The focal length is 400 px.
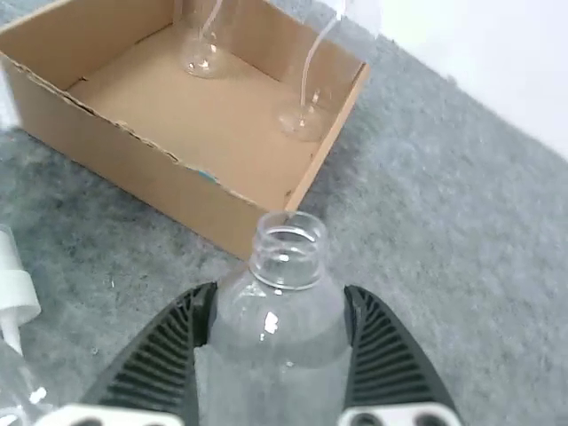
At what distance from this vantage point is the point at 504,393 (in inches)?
11.85

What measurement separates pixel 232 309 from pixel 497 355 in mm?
284

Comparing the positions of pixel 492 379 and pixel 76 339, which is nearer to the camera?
pixel 76 339

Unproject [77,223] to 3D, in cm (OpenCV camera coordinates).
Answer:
(-13.0, 0.6, 24.4)

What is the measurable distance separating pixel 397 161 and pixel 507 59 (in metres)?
0.186

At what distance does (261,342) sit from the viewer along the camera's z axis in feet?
0.364

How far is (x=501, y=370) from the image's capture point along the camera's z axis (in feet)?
1.022

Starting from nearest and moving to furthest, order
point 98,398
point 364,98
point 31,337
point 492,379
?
point 98,398, point 31,337, point 492,379, point 364,98

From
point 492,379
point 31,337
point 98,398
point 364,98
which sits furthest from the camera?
point 364,98

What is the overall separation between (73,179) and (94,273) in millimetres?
67

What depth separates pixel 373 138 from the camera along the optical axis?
0.400m

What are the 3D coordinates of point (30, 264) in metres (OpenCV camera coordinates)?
(-0.145, 0.028, 0.222)

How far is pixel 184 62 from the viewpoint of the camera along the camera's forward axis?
1.196ft

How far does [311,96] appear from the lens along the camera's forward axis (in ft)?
1.258

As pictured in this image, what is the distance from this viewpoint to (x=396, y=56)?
480 millimetres

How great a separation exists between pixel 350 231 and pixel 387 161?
4.02 inches

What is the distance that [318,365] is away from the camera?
11.4 cm

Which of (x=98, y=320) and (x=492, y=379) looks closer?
(x=98, y=320)

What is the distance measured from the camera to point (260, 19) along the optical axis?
1.183 ft

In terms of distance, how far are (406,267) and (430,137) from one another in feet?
0.569

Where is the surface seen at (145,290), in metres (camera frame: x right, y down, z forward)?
(-0.086, 0.045, 0.237)

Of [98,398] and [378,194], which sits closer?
[98,398]

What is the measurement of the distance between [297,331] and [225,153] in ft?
0.784
